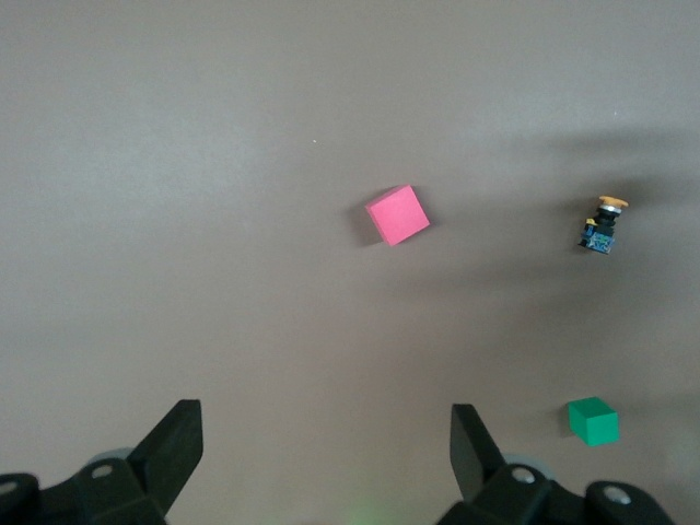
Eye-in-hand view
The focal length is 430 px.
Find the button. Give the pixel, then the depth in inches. (602, 225), 23.9 in
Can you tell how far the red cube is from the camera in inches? About 21.6 in
